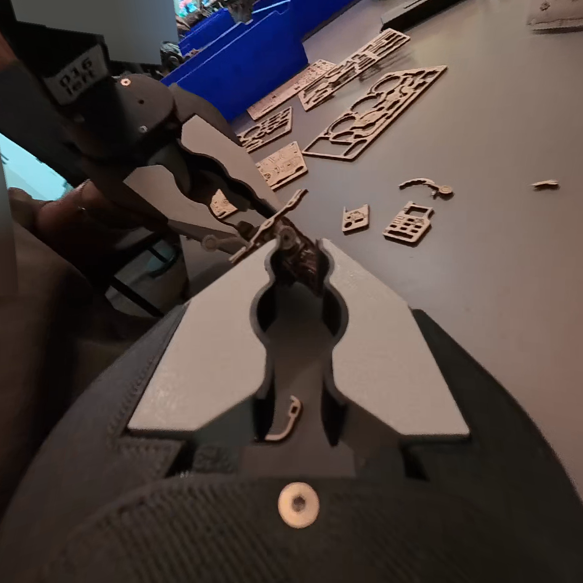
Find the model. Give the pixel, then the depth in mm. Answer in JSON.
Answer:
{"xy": [292, 251], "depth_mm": 157}

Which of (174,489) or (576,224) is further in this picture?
(576,224)

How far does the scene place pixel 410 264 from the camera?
22.0 centimetres

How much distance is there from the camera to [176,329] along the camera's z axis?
0.088m

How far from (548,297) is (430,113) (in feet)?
0.769

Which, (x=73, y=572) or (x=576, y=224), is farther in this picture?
(x=576, y=224)

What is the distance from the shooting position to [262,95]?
632 millimetres

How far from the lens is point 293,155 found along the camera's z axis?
403 mm

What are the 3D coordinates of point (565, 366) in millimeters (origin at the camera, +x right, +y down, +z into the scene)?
(118, 31, 145)

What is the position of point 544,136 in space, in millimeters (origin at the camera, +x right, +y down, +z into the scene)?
(180, -112, 229)

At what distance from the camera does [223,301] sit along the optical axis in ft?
0.318

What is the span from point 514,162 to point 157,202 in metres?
0.244

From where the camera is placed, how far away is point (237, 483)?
55 millimetres

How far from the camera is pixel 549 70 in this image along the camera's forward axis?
26.9cm

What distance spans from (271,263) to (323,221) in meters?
0.189

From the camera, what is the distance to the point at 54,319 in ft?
0.809

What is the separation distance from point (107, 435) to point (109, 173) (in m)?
0.199
